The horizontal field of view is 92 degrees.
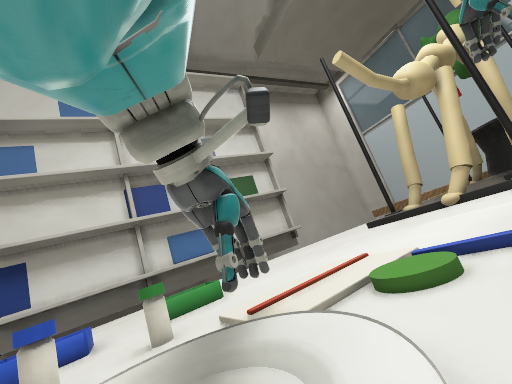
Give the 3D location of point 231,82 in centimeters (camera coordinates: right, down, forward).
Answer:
(-1.4, -6.3, 14.2)

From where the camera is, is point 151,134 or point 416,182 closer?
point 151,134

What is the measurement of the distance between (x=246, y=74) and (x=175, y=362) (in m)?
3.288

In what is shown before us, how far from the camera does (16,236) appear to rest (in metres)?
1.252

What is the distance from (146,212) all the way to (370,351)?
64.68 inches

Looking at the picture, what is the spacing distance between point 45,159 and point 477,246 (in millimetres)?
1883

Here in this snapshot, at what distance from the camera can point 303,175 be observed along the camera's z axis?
10.653 ft

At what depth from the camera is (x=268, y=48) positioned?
8.105 ft

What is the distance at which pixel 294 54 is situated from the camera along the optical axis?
2673mm

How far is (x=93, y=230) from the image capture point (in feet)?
4.270

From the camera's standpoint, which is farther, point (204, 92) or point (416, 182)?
point (204, 92)

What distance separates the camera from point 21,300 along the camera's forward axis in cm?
117.9

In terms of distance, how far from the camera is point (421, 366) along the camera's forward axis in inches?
2.95

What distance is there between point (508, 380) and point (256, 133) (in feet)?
7.253

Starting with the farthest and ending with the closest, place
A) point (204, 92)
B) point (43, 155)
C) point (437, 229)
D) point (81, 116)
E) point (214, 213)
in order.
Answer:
point (204, 92) > point (81, 116) > point (43, 155) > point (437, 229) > point (214, 213)

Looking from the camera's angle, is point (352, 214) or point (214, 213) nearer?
point (214, 213)

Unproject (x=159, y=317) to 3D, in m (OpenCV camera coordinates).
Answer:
(-0.115, 0.150, 0.294)

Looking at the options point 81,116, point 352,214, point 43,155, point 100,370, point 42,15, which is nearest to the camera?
point 42,15

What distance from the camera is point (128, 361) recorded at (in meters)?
0.266

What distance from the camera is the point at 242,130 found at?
86.40 inches

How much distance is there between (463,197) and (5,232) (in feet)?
6.426

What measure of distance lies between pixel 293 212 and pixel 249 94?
9.399ft

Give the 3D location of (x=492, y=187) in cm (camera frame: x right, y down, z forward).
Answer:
(65.1, -1.2, 67.6)
